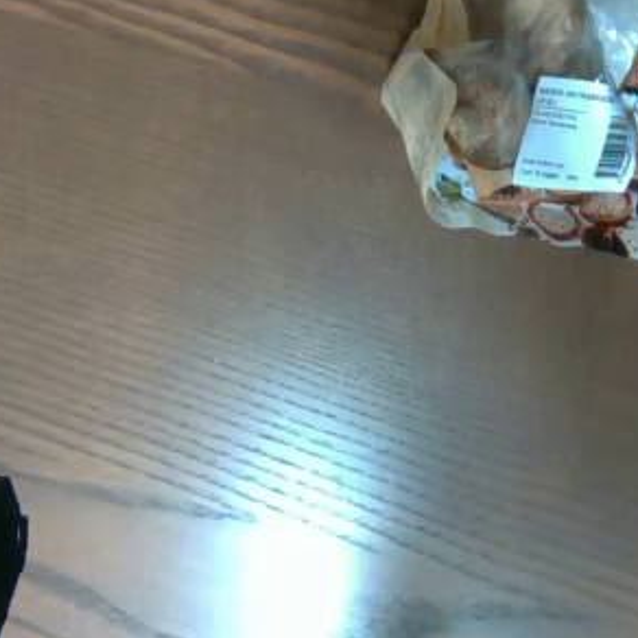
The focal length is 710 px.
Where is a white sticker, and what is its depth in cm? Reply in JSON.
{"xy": [580, 138], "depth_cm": 26.0}
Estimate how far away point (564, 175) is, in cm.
26.4
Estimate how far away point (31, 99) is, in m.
0.295
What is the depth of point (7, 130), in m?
0.297
